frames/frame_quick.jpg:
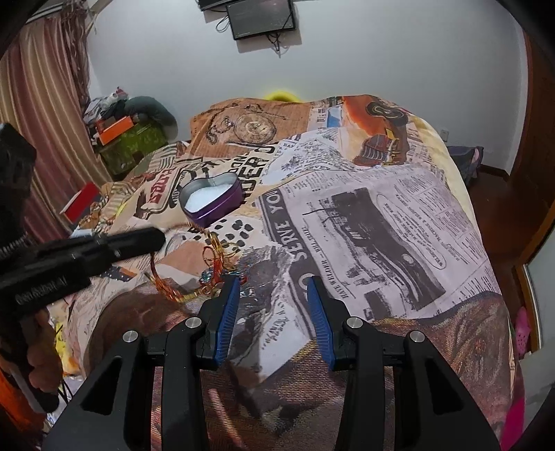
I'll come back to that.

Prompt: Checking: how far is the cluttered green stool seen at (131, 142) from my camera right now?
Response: ~126.5 cm.

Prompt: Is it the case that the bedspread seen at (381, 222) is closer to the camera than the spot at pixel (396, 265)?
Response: No.

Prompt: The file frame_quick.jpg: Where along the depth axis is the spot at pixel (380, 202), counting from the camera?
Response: ~25.1 cm.

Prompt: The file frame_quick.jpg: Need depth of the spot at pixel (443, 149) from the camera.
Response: ~41.9 cm.

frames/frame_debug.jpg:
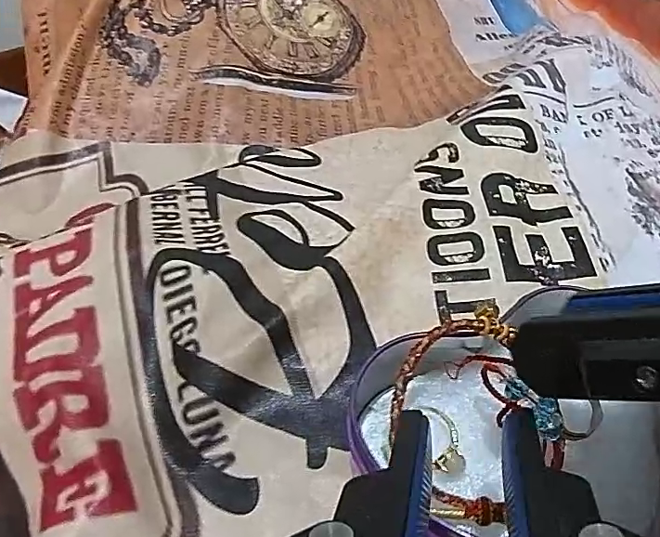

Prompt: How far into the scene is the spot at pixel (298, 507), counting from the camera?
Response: ~17.1 cm.

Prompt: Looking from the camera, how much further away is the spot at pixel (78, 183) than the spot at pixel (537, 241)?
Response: ~12.3 cm.

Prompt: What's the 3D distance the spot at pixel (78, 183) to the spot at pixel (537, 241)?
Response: ~28.9 cm.

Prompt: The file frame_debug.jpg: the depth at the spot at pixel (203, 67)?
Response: ~39.1 cm.

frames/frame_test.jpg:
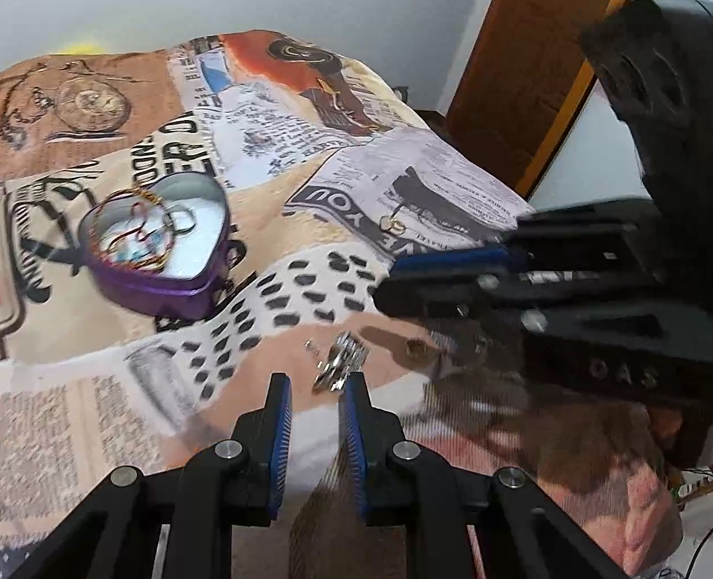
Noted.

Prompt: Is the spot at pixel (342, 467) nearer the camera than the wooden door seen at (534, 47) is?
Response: Yes.

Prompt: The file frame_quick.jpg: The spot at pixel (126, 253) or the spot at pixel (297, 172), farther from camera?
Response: The spot at pixel (297, 172).

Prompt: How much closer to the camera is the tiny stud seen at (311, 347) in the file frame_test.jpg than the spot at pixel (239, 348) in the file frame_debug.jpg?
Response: 4.9 cm.

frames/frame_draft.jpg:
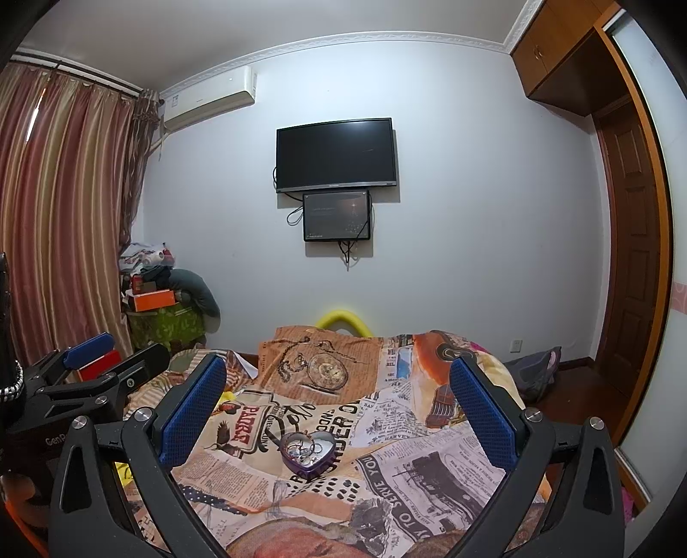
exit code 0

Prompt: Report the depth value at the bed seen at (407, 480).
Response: ~31.2 cm.

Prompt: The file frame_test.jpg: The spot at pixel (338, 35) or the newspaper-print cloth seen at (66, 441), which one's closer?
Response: The newspaper-print cloth seen at (66, 441).

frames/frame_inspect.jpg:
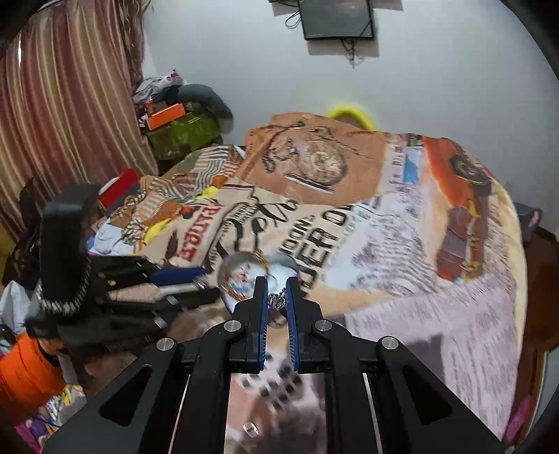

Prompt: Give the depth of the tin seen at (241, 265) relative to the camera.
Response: ~26.9 cm.

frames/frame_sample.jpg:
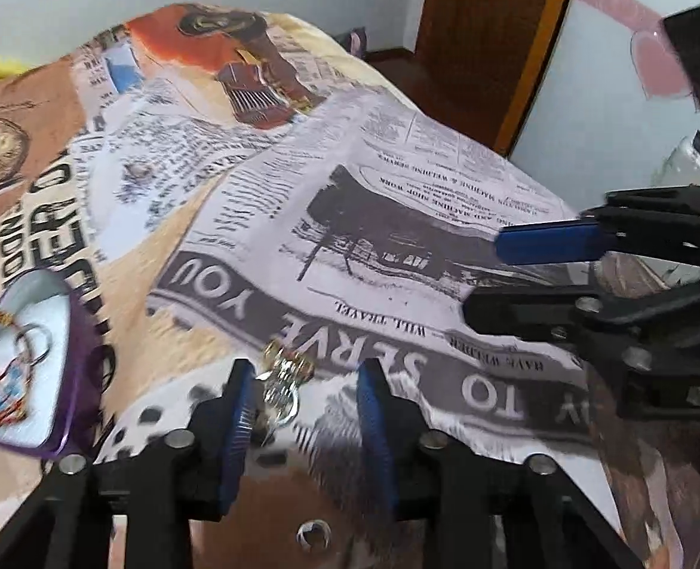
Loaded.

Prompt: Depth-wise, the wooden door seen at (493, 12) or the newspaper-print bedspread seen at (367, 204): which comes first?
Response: The newspaper-print bedspread.

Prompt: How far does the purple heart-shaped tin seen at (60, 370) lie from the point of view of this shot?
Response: ~12.4 cm.

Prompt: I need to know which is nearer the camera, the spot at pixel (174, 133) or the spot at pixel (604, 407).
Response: The spot at pixel (604, 407).

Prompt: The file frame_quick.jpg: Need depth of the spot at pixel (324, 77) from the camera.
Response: ~108.9 cm.

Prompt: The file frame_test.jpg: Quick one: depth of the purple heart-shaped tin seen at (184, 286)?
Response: ~16.1 cm.

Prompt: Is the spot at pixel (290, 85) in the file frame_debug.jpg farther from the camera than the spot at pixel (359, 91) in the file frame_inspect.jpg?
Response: No.

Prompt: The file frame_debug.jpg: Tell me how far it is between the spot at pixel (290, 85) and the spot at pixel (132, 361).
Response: ~27.9 cm.

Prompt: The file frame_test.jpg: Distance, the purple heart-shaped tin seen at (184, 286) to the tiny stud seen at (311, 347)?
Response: ~7.4 cm.

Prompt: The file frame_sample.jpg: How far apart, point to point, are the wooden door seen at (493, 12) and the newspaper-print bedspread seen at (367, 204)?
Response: ~182.6 cm.

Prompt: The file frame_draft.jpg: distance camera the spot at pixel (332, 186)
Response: ~148.3 cm.

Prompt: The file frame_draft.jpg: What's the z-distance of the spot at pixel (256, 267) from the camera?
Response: ~171.6 cm.

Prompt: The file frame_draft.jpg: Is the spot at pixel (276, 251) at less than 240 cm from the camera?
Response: Yes.

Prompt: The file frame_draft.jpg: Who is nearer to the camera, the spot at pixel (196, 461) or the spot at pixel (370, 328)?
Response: The spot at pixel (196, 461).

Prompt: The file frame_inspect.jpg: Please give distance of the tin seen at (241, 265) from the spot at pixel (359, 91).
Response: ~124.9 cm.

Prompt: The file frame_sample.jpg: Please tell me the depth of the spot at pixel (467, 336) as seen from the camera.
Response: ~15.7 cm.

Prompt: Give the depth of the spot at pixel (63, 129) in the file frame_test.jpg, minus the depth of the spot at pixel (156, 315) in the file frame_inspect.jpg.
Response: 16.8 cm.

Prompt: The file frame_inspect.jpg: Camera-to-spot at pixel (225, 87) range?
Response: ~135.1 cm.

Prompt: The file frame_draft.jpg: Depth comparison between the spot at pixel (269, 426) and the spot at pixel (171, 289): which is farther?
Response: The spot at pixel (171, 289).

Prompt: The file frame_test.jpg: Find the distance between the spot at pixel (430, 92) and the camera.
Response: ~195.5 cm.

